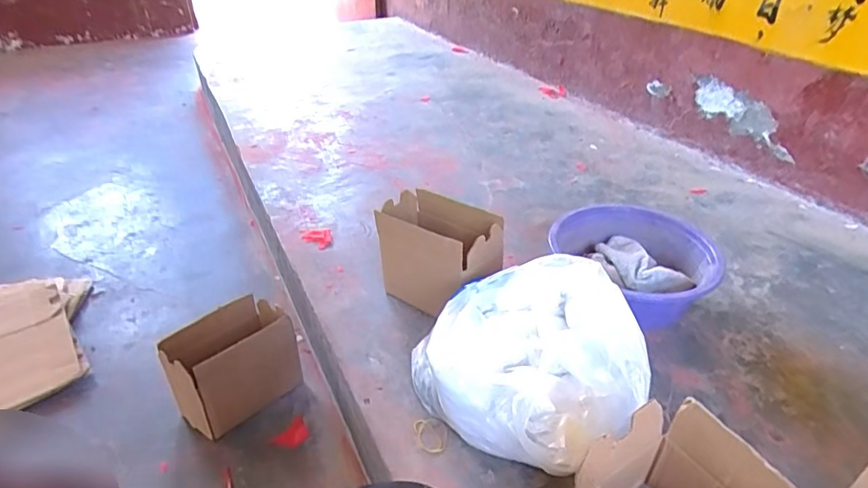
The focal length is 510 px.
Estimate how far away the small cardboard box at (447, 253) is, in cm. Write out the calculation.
Opposite edges: (379, 251), (504, 251)
Actual span ~ 22.1 cm
Apparent span = 504 - 379 = 125 px
Distance from the camera = focal length * actual span / apparent span = 510 * 22.1 / 125 = 90.2 cm
